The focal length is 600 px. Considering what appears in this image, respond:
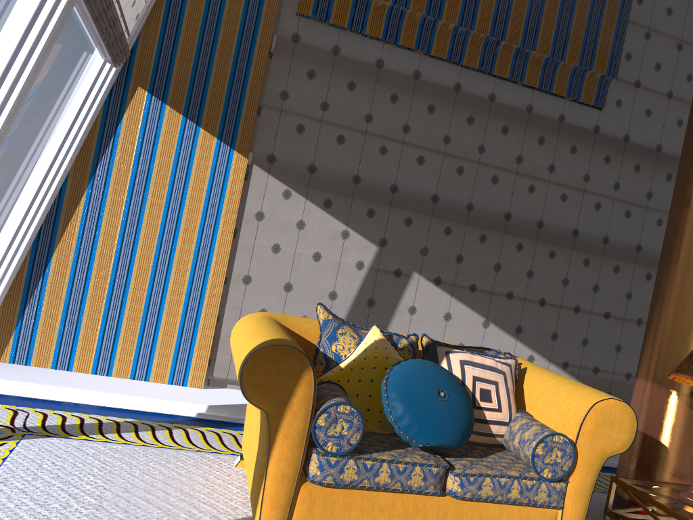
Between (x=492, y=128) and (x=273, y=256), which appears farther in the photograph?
(x=492, y=128)

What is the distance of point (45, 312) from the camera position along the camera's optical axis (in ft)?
13.2

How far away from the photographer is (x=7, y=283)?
3880 millimetres

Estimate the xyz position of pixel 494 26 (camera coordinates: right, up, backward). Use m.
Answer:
(1.04, 1.86, -4.64)

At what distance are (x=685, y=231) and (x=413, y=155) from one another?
6.63ft

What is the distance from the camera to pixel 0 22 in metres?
22.0

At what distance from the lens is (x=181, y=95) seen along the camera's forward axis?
4174 mm

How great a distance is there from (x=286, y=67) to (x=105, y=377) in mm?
2538

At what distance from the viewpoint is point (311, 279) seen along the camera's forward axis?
4.53 meters

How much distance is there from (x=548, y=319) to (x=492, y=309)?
539 millimetres

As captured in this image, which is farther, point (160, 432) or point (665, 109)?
point (665, 109)

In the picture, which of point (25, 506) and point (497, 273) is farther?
point (497, 273)

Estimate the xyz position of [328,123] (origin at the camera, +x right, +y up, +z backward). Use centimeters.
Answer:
(-23, 107, -449)

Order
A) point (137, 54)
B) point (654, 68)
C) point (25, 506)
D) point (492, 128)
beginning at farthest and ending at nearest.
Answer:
point (654, 68) → point (492, 128) → point (137, 54) → point (25, 506)

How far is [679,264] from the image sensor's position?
11.3 ft

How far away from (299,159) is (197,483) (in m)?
2.44

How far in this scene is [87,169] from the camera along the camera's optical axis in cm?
404

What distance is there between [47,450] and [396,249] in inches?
108

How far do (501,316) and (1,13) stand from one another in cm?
2418

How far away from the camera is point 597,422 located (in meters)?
2.70

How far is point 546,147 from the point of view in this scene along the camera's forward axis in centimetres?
500

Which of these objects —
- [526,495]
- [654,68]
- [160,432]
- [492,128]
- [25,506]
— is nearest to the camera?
[25,506]

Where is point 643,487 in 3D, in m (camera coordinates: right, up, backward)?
(4.63, -3.60, -9.77)
